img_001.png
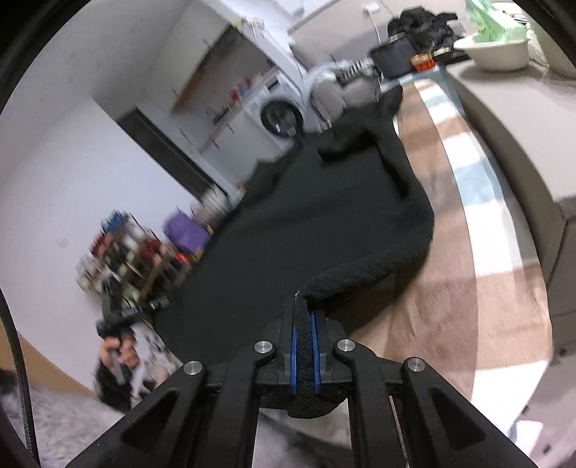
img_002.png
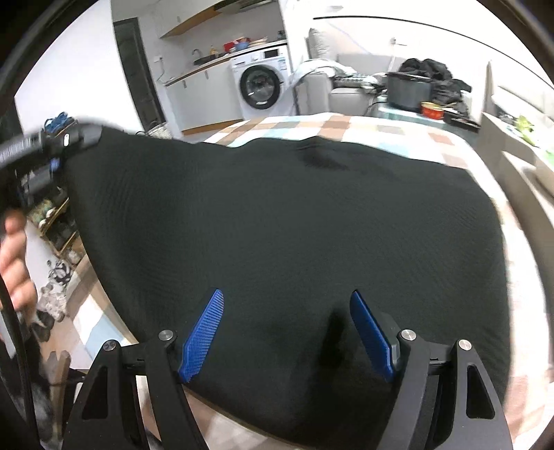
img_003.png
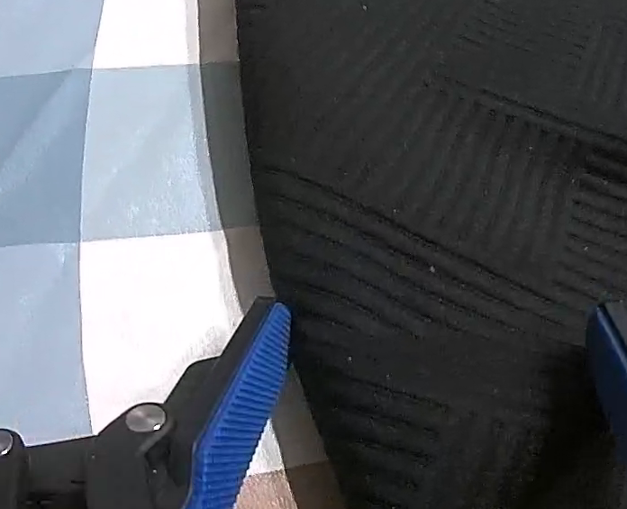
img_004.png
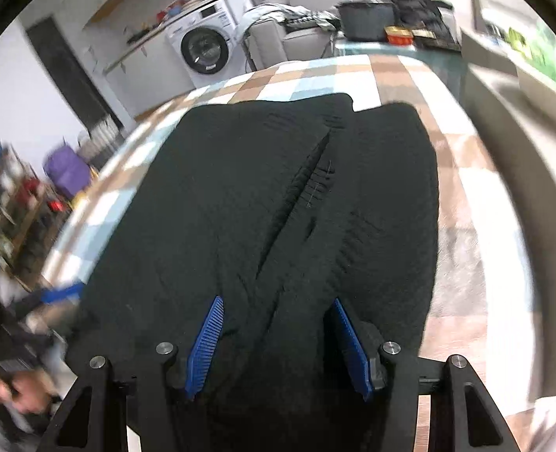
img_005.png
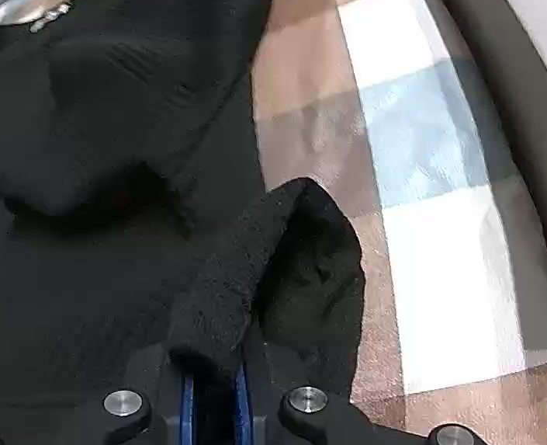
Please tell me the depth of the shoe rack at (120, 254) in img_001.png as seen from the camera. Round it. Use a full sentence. From where the picture was taken, the shoe rack at (120, 254) in img_001.png is about 6 ft away.
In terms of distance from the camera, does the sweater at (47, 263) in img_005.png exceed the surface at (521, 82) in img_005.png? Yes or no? Yes
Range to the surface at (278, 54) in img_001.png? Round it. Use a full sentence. The distance from the camera to the surface at (278, 54) in img_001.png is 6 ft.
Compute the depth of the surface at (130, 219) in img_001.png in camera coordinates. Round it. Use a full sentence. Along the camera's viewing axis, the surface at (130, 219) in img_001.png is 6 ft out.
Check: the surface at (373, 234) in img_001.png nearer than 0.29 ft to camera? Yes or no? No
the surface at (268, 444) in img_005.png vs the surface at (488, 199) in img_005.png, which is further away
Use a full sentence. Of the surface at (268, 444) in img_005.png and the surface at (488, 199) in img_005.png, the one with the larger depth is the surface at (488, 199) in img_005.png.
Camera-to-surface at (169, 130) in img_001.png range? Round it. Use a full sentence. The surface at (169, 130) in img_001.png lies at roughly 11 ft from the camera.
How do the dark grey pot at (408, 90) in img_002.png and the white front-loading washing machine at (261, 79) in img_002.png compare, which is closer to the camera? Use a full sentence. Weighing the dark grey pot at (408, 90) in img_002.png against the white front-loading washing machine at (261, 79) in img_002.png for camera distance, the nearer is the dark grey pot.
